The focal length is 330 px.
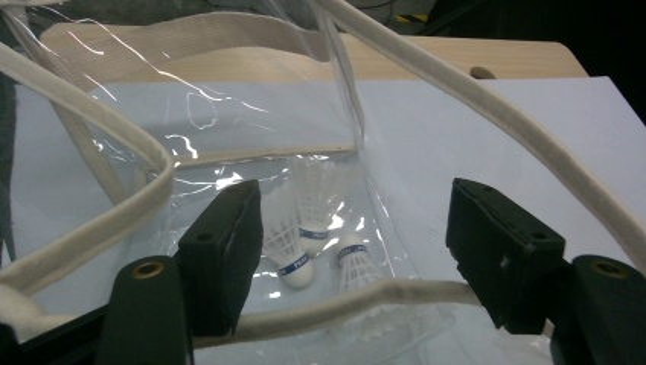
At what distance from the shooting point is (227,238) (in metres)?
0.070

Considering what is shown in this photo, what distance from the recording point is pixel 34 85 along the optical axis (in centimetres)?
13.3

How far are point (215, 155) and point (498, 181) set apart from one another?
31.6 centimetres

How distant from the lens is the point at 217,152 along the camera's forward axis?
30.5cm

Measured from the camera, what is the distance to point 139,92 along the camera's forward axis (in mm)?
311

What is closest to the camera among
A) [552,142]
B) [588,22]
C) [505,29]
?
[552,142]

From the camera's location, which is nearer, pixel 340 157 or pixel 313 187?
pixel 313 187

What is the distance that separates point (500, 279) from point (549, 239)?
0.014 metres

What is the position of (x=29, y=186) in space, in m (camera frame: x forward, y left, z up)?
(0.259, 0.232, -0.003)

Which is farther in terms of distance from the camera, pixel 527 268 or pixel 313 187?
pixel 313 187

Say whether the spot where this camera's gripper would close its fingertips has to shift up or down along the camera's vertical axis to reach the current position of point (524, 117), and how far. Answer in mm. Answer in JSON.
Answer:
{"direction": "up", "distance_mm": 33}

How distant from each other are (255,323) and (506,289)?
0.058 m

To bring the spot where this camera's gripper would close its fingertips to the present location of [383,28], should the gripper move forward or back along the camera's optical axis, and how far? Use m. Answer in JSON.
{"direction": "forward", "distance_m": 0.033}

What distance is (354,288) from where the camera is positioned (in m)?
0.246

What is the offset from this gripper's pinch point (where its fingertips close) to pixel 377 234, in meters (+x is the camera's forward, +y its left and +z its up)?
(0.199, -0.041, -0.042)

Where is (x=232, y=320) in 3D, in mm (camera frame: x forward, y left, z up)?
(72, 20, -30)

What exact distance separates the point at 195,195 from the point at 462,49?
455 mm

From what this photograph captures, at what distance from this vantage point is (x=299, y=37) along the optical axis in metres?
0.217

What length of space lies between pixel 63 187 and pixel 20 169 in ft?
0.113

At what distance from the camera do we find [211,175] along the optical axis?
0.295 metres

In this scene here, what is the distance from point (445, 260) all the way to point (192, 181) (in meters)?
0.247

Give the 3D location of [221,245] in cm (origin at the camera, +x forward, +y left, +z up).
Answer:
(6.7, 2.1, -1.3)

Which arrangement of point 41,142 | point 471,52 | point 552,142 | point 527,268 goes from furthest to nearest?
point 471,52, point 41,142, point 552,142, point 527,268

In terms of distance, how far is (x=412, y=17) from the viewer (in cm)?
155.6

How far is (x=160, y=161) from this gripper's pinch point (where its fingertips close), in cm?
7.6

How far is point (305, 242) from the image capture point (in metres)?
0.266

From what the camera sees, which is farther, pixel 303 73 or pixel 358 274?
pixel 303 73
